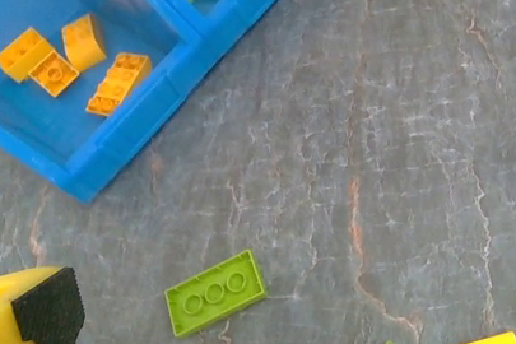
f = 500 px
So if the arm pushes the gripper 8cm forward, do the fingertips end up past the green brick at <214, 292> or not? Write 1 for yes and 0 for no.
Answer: 0
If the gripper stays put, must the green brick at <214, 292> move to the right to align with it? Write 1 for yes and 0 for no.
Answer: 1
